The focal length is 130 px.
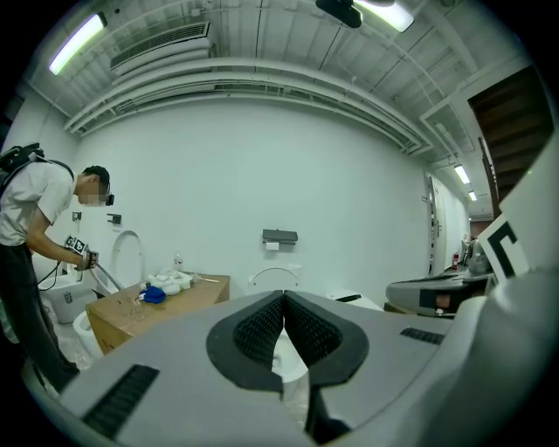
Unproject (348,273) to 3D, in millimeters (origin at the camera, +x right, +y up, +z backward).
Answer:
(703, -512, -1251)

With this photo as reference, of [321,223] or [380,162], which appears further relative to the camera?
[380,162]

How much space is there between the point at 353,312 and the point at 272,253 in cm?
108.8

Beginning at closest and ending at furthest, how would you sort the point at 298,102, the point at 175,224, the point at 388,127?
the point at 175,224 < the point at 298,102 < the point at 388,127

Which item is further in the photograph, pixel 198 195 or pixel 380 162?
pixel 380 162

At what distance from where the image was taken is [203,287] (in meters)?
0.79

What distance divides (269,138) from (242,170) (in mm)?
440

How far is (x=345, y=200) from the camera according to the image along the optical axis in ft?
4.19

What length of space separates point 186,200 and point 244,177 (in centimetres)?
55.9

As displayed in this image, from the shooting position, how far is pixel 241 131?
3.673ft

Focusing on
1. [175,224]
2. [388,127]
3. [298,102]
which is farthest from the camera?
[388,127]

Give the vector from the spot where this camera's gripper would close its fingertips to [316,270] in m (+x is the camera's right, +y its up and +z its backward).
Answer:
(0.331, -0.378, -1.084)

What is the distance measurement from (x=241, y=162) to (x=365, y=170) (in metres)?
1.40

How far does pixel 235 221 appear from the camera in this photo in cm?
107.9

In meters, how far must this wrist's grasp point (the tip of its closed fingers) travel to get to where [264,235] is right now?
0.95

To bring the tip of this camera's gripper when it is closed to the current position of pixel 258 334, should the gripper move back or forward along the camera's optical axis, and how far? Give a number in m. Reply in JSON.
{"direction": "back", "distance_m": 0.041}

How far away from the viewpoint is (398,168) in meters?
1.52

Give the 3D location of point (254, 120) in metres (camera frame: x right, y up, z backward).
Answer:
(-0.271, 1.079, -1.149)

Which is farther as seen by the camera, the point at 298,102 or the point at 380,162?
the point at 380,162

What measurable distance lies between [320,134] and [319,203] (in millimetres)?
825

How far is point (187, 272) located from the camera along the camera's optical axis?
3.205ft

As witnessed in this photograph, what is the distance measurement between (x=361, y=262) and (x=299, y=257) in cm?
72.8

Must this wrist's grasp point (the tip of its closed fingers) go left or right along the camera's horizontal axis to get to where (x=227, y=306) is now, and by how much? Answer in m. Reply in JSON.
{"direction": "left", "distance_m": 0.044}

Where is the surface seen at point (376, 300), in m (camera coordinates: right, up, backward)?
(1.215, -0.964, -1.320)

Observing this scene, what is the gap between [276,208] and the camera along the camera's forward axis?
1.14 m

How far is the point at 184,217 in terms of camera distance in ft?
3.28

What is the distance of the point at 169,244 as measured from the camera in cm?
96.4
